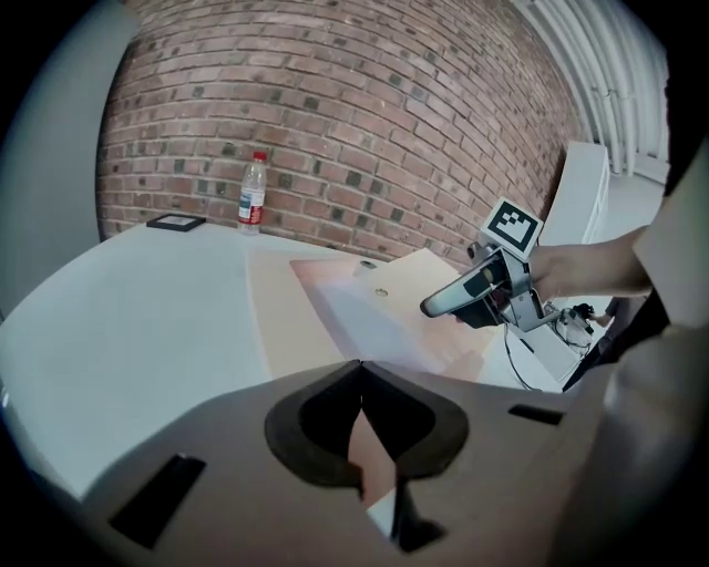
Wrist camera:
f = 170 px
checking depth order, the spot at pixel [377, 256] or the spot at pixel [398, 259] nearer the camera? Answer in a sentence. That would be the spot at pixel [398, 259].
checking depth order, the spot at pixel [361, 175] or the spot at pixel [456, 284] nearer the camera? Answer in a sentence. That would be the spot at pixel [456, 284].
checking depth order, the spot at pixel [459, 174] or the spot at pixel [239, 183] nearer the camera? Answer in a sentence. That would be the spot at pixel [239, 183].
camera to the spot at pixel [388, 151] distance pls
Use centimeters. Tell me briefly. Estimated at 43.4 centimetres.
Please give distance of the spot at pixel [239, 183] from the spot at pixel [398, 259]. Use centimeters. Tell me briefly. approx 52.6 centimetres
